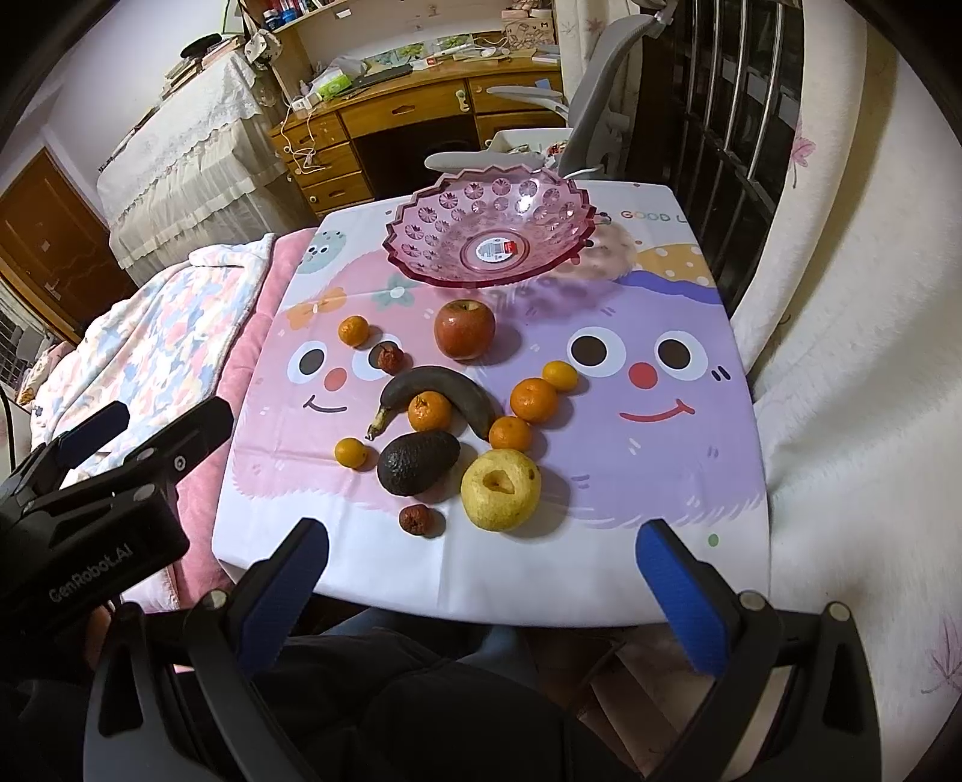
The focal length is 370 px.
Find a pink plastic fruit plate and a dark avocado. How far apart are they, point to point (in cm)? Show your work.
Pink plastic fruit plate: pixel (492, 226), depth ≈ 49.7 cm
Dark avocado: pixel (415, 460), depth ≈ 32.1 cm
Difference across the image ≈ 32.8 cm
Depth difference = 49.7 − 32.1 = 17.6 cm
Straight-line distance = √(difference across the image² + depth difference²) = √(32.8² + 17.6²) = 37.2 cm
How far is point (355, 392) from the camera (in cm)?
42.0
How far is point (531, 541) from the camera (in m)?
0.319
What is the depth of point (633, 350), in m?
0.379
